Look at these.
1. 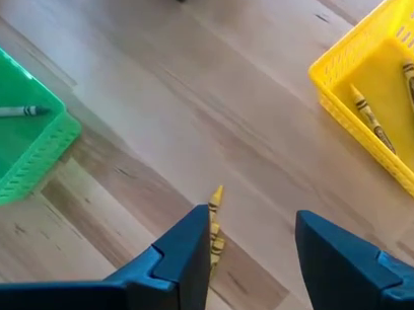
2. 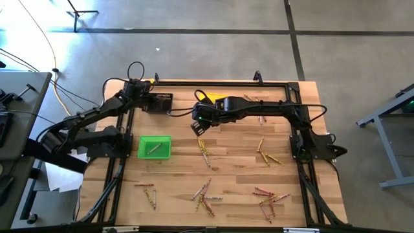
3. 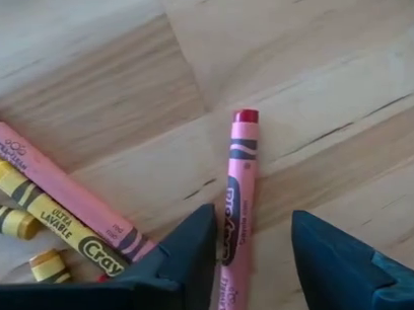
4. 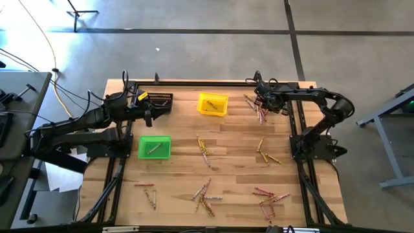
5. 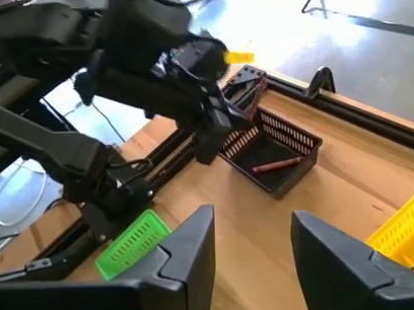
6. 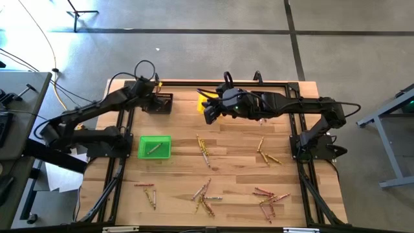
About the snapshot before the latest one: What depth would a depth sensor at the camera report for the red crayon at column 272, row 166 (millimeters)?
528 mm
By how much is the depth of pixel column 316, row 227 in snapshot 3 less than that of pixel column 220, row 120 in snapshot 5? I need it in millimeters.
269 mm
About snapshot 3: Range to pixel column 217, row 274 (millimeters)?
108 mm
